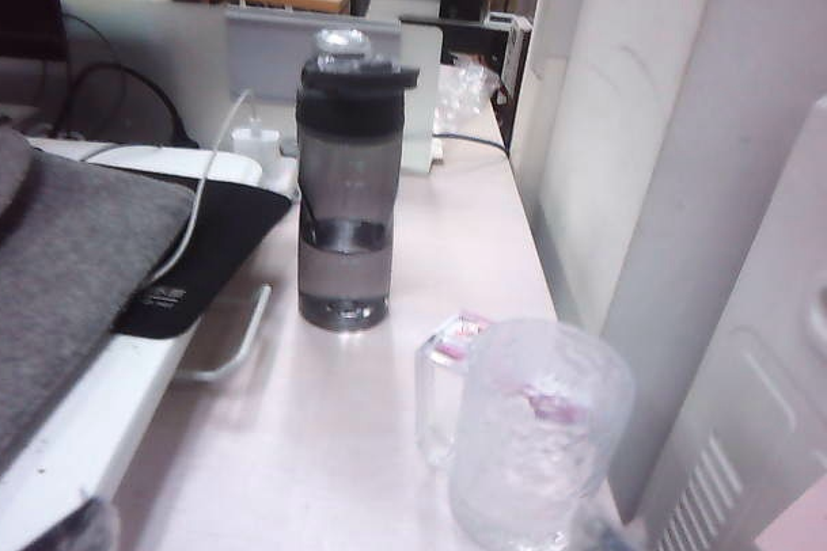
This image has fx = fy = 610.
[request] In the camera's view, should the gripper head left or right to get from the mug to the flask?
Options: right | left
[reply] left
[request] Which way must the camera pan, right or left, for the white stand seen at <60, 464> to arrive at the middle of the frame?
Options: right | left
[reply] left
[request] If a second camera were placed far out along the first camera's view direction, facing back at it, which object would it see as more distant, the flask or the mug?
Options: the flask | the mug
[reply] the mug
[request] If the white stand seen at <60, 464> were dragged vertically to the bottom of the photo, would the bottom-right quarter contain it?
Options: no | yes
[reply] no
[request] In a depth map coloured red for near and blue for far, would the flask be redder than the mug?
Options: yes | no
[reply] no
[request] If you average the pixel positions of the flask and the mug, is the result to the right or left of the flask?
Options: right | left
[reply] right
